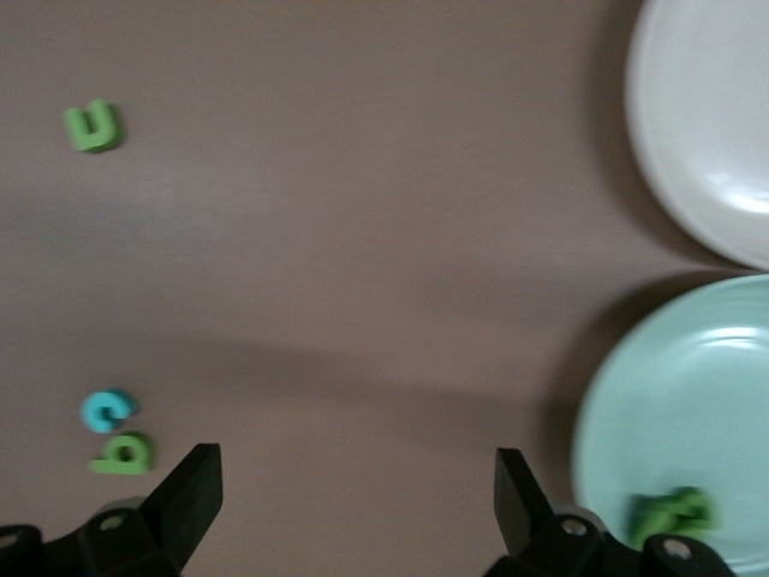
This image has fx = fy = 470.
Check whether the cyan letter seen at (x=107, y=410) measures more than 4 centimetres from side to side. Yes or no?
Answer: no
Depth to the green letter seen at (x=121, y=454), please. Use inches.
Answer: around 11.0 inches
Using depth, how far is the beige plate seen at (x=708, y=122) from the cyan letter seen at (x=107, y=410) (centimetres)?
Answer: around 38.3 centimetres
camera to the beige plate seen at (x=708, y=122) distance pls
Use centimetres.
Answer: around 25.3 centimetres
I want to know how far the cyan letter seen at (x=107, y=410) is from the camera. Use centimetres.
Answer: around 27.9 centimetres
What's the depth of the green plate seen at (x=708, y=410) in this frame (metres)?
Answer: around 0.268 metres
